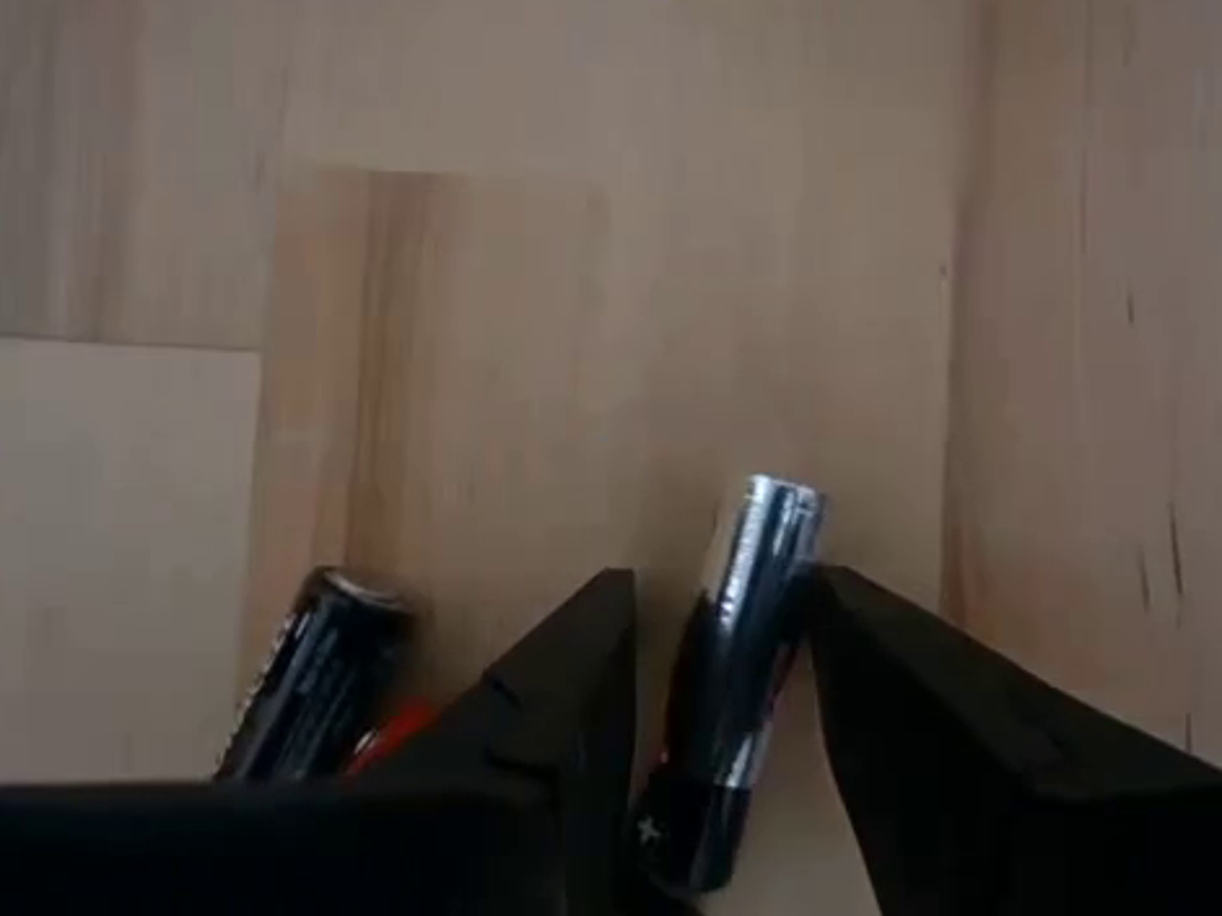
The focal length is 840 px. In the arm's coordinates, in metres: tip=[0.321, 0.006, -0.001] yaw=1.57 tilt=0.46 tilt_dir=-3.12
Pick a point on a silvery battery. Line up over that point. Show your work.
Silvery battery: pixel (732, 665)
Where the gripper would land: (731, 605)
Gap right in the picture ≈ -0.001 m
Gap up in the picture ≈ -0.007 m
Picture right, in the arm's axes = (cos(yaw), sin(yaw)) = (cos(1.57), sin(1.57)) = (0.001, 1.000)
Picture up, in the arm's axes = (-sin(yaw), cos(yaw)) = (-1.000, 0.001)
Move = gap right × picture right + gap up × picture up = -0.001 × (0.001, 1.000) + (-0.007) × (-1.000, 0.001) = (0.007, -0.001) m
Target = tip + move = (0.321, 0.006) + (0.007, -0.001) = (0.328, 0.005) m
Length of the move = √(0.007² + (-0.001)²) = 0.007 m
Already lined up (within 0.02 m)? 0.007 < 0.02, so yes
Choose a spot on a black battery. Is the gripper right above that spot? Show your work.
Black battery: pixel (312, 673)
Where the gripper would land: (731, 605)
Gap right in the picture ≈ -0.051 m
Gap up in the picture ≈ -0.007 m
Picture right, in the arm's axes = (cos(yaw), sin(yaw)) = (cos(1.57), sin(1.57)) = (0.001, 1.000)
Picture up, in the arm's axes = (-sin(yaw), cos(yaw)) = (-1.000, 0.001)
Move = gap right × picture right + gap up × picture up = -0.051 × (0.001, 1.000) + (-0.007) × (-1.000, 0.001) = (0.007, -0.051) m
Target = tip + move = (0.321, 0.006) + (0.007, -0.051) = (0.328, -0.045) m
Length of the move = √(0.007² + (-0.051)²) = 0.051 m
Lined up (within 0.02 m)? 0.051 ≥ 0.02, so no
